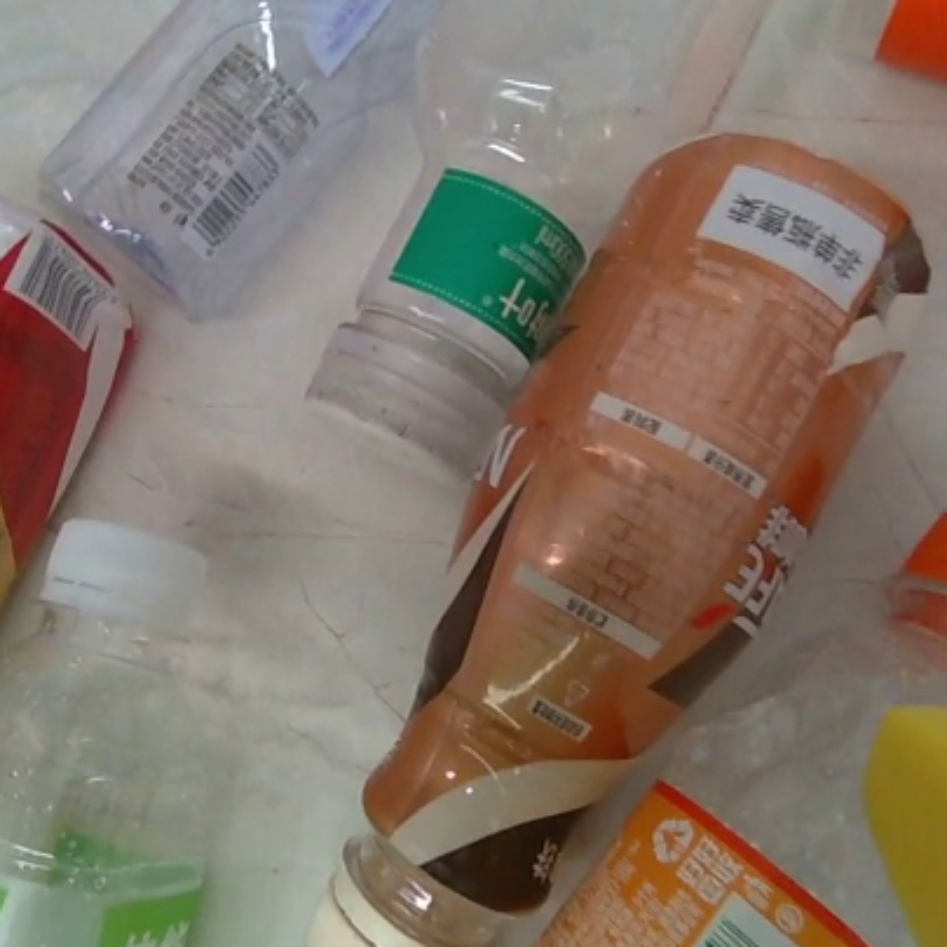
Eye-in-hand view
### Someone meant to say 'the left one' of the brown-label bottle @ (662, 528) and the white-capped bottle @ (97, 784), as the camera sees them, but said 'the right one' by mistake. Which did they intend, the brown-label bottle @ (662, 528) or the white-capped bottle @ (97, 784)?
the white-capped bottle

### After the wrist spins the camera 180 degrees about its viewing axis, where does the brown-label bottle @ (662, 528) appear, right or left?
left

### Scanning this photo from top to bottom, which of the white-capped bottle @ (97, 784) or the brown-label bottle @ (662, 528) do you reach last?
the white-capped bottle

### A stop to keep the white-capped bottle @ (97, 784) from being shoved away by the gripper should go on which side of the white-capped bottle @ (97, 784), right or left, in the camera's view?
left

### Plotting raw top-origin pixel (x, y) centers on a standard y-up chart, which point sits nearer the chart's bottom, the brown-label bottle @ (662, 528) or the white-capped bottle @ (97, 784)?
the brown-label bottle

